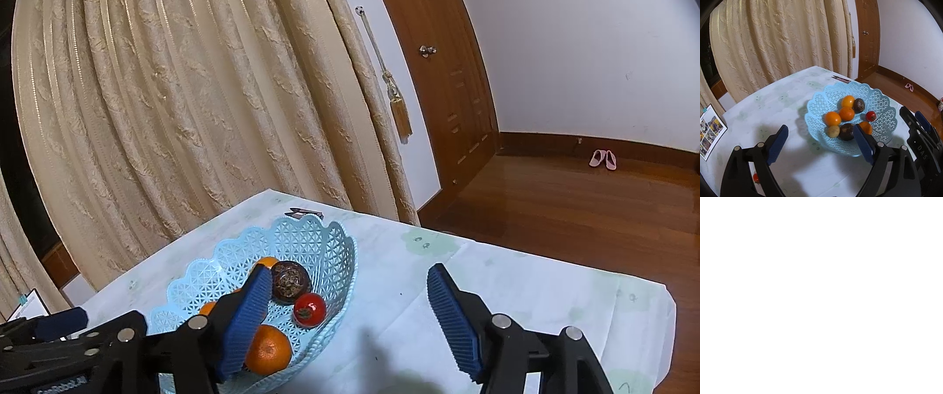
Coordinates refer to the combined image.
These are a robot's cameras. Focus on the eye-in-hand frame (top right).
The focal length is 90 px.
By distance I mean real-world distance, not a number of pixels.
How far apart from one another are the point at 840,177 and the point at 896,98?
1750 millimetres

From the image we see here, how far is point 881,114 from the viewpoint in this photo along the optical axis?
204 mm

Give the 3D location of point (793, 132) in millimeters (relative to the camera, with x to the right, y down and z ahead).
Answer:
(-71, 85, 228)

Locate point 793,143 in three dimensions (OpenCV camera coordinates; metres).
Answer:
(-0.065, 0.105, 0.203)

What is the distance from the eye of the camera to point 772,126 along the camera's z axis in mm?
249

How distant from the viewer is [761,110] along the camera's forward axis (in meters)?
0.305

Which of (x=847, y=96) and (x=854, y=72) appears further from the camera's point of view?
(x=854, y=72)

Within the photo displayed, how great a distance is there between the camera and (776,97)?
356mm

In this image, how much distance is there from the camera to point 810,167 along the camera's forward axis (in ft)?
0.511

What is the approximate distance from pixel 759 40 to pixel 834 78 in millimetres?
487

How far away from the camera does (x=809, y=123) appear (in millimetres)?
185

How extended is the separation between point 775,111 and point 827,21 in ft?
2.801

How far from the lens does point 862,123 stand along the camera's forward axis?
0.181 m

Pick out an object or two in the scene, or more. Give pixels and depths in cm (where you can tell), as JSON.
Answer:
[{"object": "worktop", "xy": [776, 106], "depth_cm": 31.4}, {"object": "photo sheet", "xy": [710, 130]}, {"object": "blue basket", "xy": [883, 106], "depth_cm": 20.6}]

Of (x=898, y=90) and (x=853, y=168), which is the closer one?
(x=853, y=168)

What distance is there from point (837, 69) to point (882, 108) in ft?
2.564

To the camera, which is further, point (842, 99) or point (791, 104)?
point (791, 104)

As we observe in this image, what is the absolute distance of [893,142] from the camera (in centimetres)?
15.8
